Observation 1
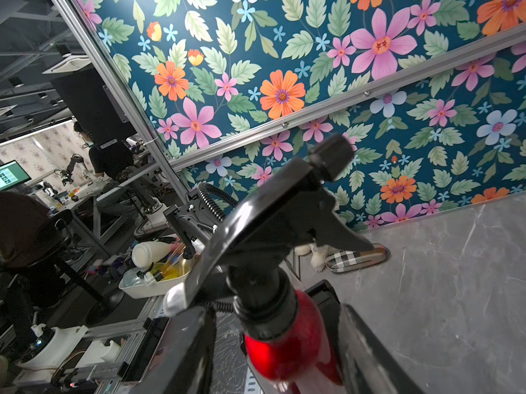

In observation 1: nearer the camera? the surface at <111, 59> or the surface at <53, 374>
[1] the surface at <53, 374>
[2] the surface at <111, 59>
2
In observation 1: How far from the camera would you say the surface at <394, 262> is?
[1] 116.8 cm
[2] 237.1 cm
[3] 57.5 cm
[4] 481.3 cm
3
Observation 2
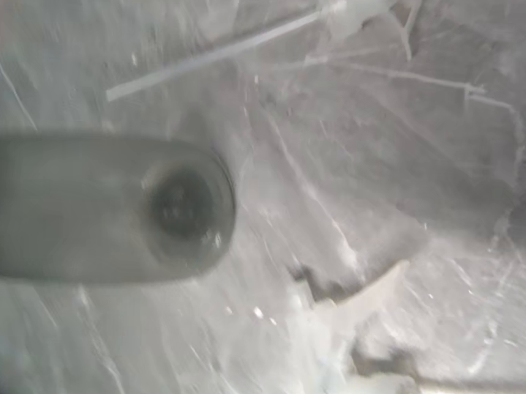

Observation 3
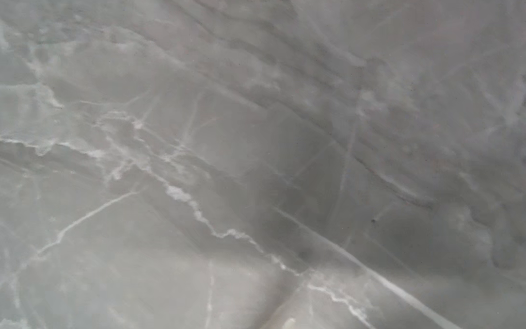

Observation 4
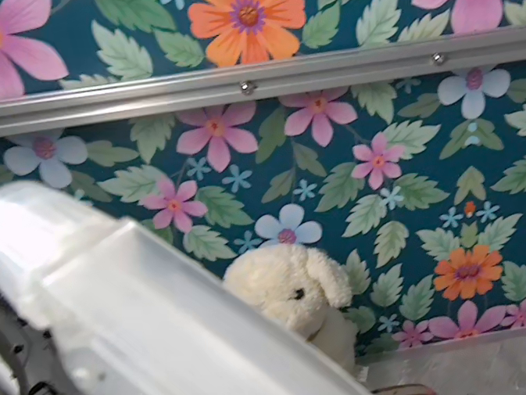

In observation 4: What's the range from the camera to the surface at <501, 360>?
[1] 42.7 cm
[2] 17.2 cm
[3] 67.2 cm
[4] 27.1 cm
3
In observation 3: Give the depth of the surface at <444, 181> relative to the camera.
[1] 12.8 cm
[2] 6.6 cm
1
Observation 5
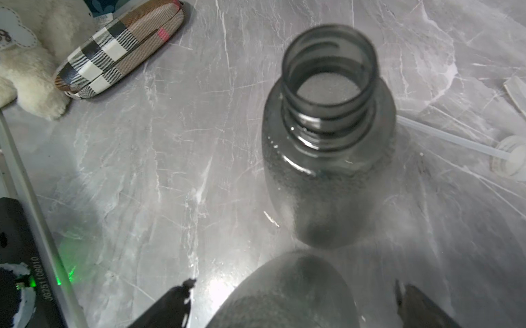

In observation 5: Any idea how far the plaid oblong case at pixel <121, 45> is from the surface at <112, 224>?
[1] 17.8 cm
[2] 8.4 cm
1
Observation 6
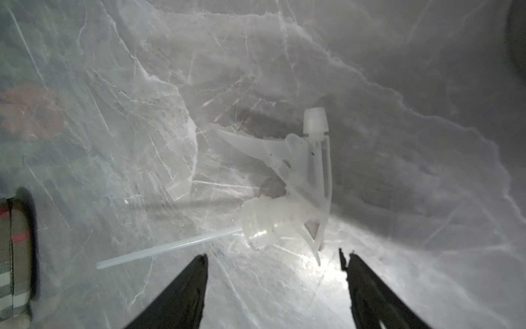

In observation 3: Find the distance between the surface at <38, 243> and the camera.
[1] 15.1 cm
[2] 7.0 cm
1
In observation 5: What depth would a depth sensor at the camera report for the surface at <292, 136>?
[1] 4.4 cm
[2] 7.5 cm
2
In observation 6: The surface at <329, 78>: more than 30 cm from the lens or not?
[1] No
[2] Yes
1
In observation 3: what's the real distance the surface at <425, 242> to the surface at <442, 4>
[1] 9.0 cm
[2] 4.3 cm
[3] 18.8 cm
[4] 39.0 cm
1
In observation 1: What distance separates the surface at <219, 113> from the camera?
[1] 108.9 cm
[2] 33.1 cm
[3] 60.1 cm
3
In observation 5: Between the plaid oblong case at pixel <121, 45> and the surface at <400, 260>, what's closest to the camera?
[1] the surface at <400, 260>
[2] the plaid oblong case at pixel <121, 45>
1
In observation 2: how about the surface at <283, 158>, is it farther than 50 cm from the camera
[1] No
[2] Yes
1
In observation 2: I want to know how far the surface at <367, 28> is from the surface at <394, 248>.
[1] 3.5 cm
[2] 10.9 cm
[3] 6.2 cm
2
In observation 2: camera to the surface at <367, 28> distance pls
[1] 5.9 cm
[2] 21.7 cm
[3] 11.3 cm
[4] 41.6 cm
2
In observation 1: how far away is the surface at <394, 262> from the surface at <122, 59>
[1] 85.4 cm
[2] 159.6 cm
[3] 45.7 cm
1
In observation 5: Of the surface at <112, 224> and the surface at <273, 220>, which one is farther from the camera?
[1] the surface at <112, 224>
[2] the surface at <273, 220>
1
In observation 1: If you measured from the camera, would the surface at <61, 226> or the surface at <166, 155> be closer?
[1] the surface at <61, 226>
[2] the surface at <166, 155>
2
